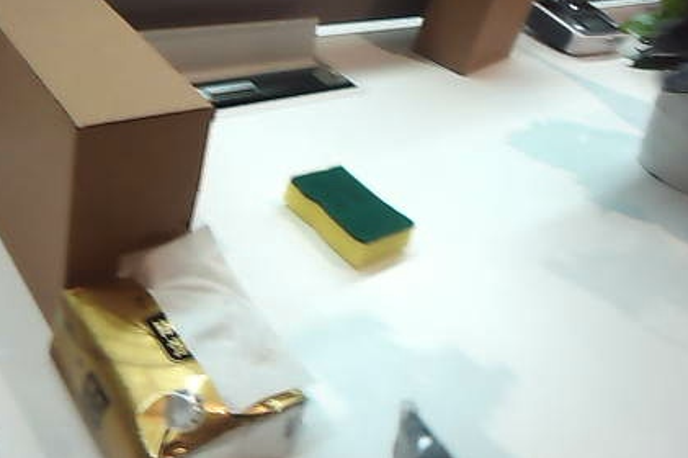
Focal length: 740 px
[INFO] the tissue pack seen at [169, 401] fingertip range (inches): 13
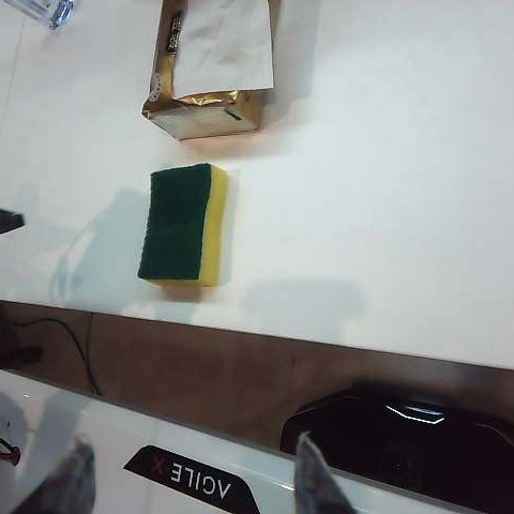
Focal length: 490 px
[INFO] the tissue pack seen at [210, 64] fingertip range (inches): 14
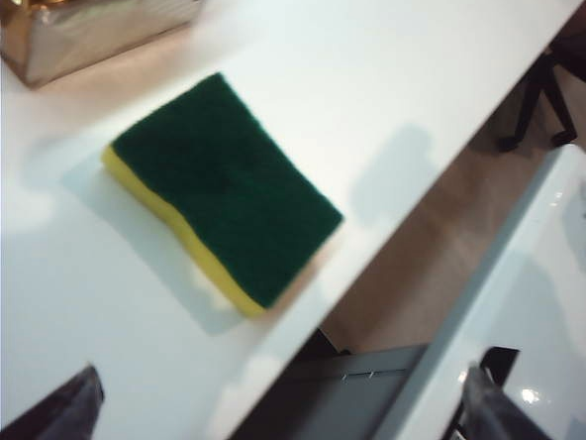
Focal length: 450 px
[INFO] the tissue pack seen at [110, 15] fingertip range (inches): 7
